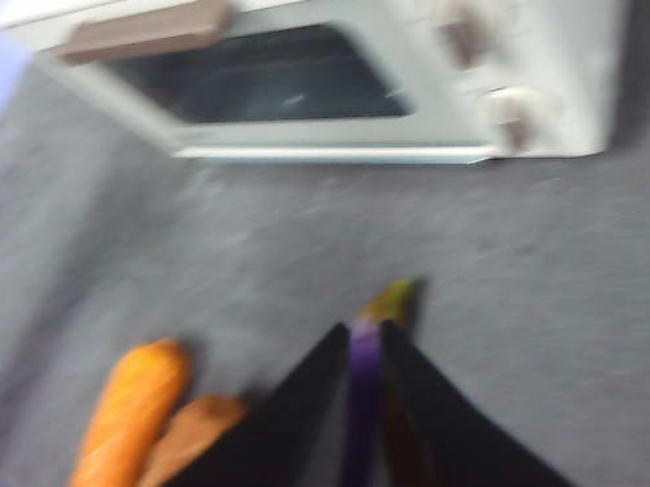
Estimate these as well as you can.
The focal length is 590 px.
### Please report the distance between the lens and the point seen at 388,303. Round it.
37 centimeters.

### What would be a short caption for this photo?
Gripper over pretend food near a small oven

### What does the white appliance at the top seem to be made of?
It seems to be made mostly of plastic, though the blur makes it hard to be certain.

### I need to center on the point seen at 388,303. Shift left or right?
Right.

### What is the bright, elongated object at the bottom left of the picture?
It looks like an orange carrot, probably a toy one.

